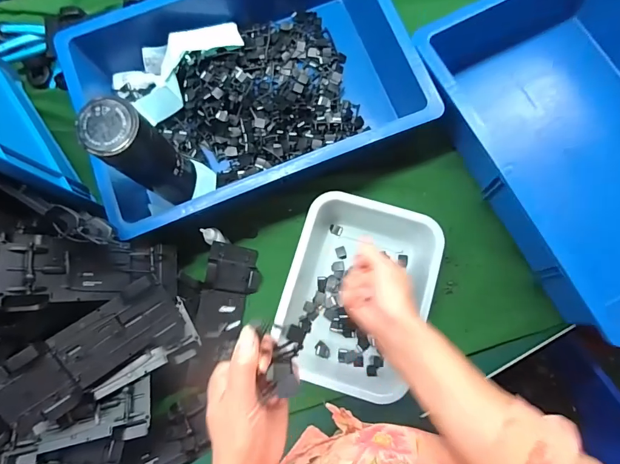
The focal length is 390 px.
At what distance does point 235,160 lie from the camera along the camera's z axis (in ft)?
1.970

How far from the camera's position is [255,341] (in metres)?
0.302

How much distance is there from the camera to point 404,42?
1.713ft

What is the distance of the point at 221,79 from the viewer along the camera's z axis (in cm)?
58.0

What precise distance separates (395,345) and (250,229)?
0.919 ft

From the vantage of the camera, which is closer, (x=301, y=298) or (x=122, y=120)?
(x=122, y=120)

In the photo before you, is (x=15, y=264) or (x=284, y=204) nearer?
(x=15, y=264)

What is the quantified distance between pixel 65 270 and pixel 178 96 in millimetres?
302

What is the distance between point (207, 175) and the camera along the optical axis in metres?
0.570

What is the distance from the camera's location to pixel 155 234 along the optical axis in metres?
0.519

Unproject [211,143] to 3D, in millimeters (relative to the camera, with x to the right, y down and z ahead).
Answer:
(-153, -137, 610)

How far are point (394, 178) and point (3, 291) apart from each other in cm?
52.5

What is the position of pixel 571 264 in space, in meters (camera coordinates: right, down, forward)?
(0.414, 0.051, 0.622)

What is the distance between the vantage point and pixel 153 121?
0.591 metres

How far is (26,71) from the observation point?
0.642 m

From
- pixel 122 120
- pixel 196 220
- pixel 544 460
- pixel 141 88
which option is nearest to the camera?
pixel 544 460

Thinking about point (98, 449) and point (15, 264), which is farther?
point (98, 449)

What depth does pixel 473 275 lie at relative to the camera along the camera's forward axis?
0.598 m

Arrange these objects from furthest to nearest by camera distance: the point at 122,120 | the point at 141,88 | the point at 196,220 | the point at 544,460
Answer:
the point at 141,88 → the point at 196,220 → the point at 122,120 → the point at 544,460

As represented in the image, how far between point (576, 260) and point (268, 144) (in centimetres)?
52.1

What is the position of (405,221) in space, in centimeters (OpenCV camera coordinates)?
(13.2, -1.5, 54.2)

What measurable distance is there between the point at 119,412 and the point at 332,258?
33.4 centimetres

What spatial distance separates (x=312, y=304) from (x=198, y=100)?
0.348m
